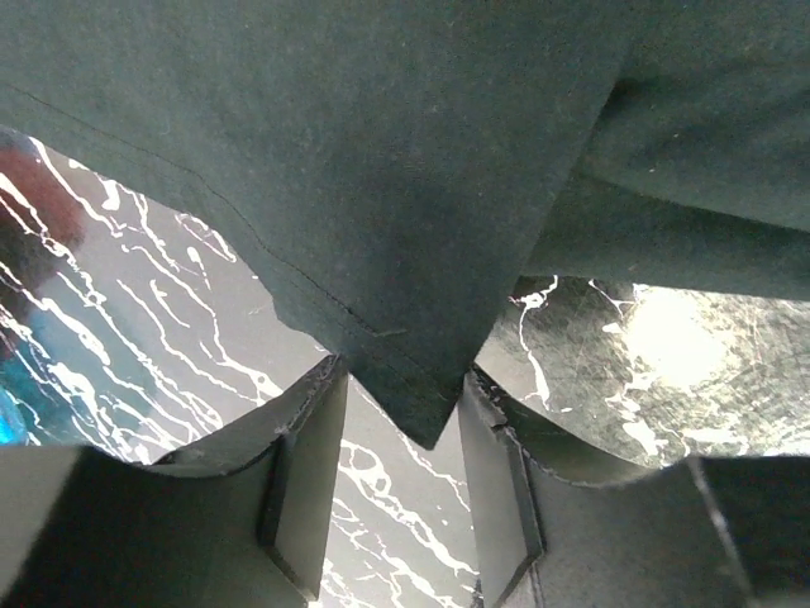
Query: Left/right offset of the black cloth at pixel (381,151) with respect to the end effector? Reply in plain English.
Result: The side offset from the fingertips to the black cloth works out to 0.5 centimetres to the left.
